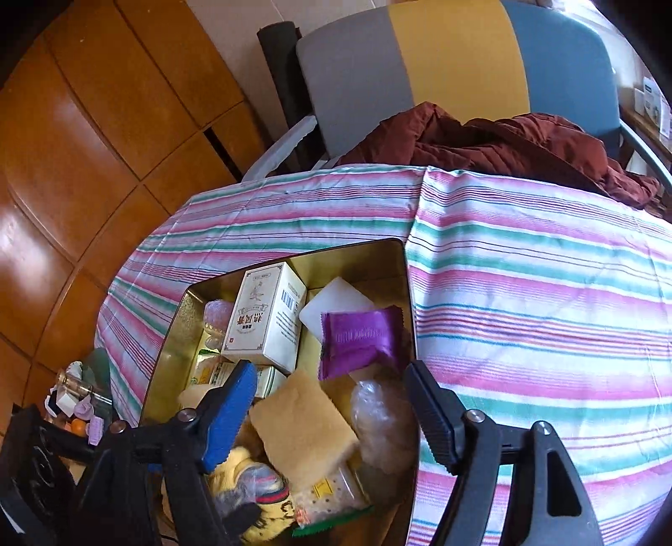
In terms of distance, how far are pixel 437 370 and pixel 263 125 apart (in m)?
1.511

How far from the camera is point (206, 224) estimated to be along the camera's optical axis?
538 millimetres

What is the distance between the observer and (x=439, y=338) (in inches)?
8.00

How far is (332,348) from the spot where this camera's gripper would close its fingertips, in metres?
0.053

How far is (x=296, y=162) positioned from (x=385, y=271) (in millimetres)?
903

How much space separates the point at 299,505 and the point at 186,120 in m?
1.297

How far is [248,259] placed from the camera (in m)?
0.375

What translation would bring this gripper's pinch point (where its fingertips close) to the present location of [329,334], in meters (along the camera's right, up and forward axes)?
(-0.002, 0.006, 0.061)

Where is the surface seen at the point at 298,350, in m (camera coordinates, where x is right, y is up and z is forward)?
(-0.031, -0.056, 0.250)

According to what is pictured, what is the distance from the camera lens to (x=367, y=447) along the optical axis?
144 millimetres

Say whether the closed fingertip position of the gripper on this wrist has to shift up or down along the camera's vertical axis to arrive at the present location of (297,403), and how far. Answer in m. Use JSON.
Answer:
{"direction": "down", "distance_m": 0.037}

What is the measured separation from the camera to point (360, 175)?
15.28 inches

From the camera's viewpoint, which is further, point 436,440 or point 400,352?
point 400,352

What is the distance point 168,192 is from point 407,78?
0.983 meters

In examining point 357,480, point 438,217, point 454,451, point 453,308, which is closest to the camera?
point 454,451

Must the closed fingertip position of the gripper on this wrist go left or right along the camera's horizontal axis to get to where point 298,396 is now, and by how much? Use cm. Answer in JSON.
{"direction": "left", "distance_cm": 2.2}

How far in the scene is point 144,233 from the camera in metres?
0.793

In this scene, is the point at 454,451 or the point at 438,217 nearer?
the point at 454,451

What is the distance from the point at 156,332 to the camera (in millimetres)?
383

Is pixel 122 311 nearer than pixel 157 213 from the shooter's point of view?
Yes

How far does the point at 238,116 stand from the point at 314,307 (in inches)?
51.63

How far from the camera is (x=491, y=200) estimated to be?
0.261m

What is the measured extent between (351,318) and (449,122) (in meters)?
0.462

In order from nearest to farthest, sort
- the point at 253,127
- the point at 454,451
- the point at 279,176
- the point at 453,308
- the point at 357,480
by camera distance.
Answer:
1. the point at 454,451
2. the point at 357,480
3. the point at 453,308
4. the point at 279,176
5. the point at 253,127

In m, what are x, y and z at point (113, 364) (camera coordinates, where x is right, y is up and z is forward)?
(-0.463, -0.153, 0.391)

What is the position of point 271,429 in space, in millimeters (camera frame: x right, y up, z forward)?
(-38, -89, 149)

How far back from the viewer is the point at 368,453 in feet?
0.465
